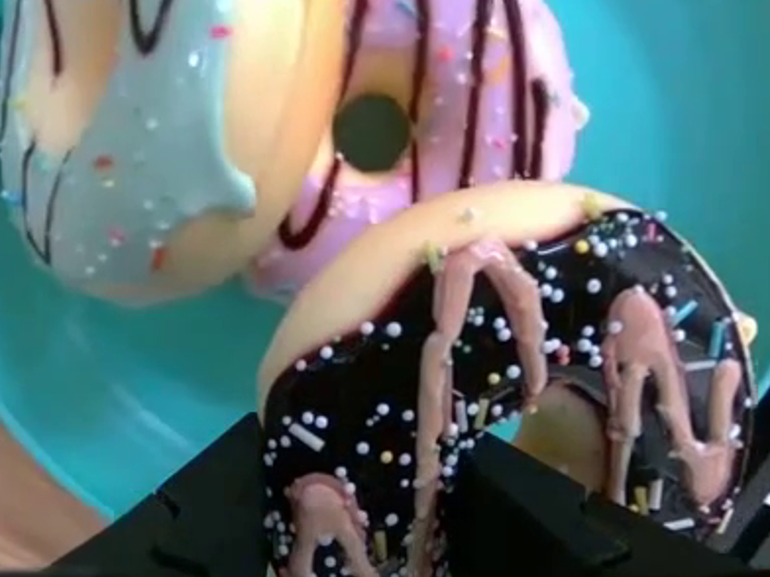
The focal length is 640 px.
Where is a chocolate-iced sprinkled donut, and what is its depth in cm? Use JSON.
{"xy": [550, 289], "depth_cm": 8.4}
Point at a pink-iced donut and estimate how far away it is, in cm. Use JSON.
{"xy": [454, 50], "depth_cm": 11.6}
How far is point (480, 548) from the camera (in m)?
0.08
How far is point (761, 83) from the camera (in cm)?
13.6
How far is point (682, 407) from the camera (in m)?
0.09
